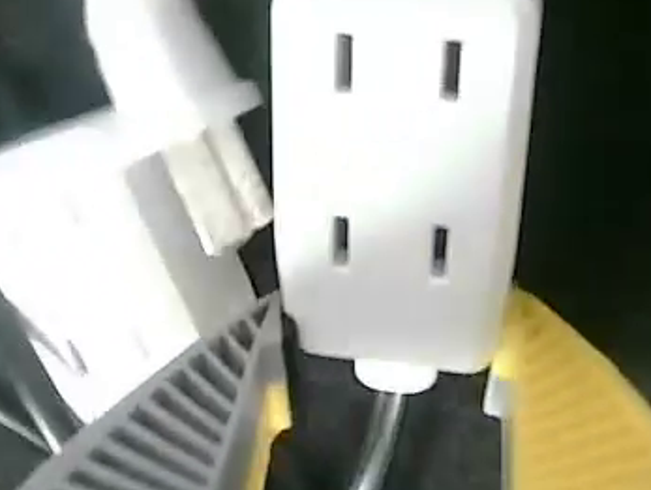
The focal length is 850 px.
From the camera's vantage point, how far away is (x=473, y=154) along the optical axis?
10.2cm

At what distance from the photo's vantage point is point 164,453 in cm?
9.7

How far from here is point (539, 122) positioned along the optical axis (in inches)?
4.48

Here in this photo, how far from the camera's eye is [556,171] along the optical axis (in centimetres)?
11.5

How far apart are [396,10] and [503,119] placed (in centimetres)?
1.8

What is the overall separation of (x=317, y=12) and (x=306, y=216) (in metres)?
0.027

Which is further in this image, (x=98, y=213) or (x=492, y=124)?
(x=98, y=213)

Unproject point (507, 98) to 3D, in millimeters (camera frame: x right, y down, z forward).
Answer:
(21, -17, 98)

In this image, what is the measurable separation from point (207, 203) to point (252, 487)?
0.147ft

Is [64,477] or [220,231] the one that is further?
[220,231]

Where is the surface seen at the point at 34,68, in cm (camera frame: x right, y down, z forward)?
(-4.7, -2.9, 13.9)

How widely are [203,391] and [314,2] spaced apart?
49mm

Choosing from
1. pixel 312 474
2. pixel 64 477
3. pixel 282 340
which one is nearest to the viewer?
pixel 64 477

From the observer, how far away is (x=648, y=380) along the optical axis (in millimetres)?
122

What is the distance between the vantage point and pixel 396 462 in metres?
0.146

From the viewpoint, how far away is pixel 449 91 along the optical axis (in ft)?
0.327

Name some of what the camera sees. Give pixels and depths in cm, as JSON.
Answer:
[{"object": "white outlet block", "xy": [402, 136], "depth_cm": 10.4}, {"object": "white adapter", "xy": [89, 248], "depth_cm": 13.8}]

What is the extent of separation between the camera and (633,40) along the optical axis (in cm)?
10.5
